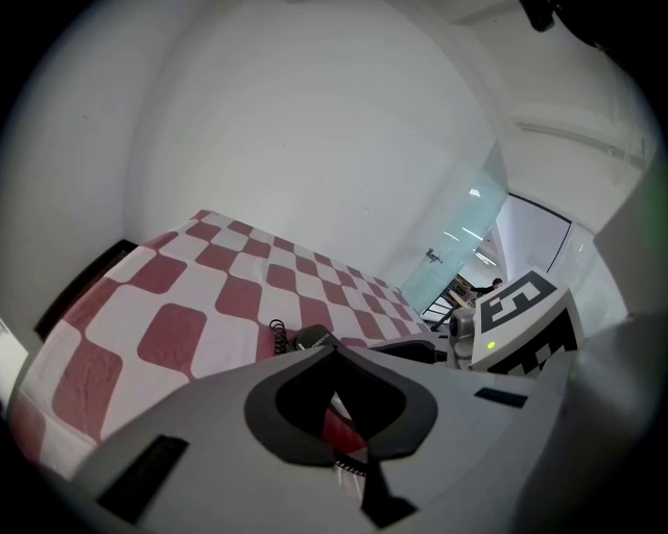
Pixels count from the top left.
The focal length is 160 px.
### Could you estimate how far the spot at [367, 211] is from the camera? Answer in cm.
The spot at [367, 211] sits about 108 cm away.

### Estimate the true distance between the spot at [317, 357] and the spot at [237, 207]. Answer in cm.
105 cm

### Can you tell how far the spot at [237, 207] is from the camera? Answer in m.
Approximately 0.85 m.

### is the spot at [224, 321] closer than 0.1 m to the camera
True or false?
False

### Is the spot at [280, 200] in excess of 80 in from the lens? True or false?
False

